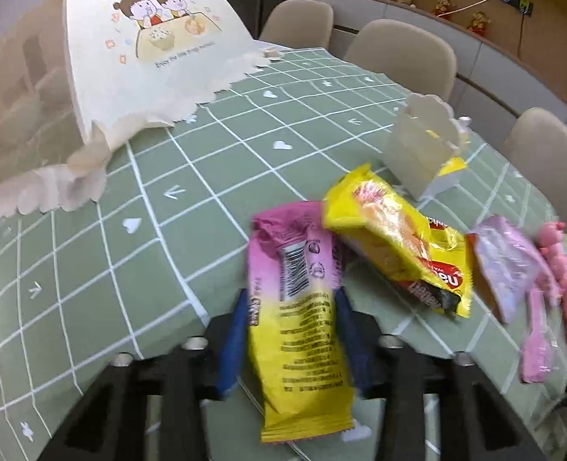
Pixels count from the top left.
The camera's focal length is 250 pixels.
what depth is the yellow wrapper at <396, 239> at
118 millimetres
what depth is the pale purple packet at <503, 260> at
153 millimetres
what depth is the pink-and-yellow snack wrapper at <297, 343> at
106 millimetres
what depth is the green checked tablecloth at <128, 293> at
123 millimetres
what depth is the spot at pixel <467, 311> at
120 millimetres
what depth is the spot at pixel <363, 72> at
376 millimetres
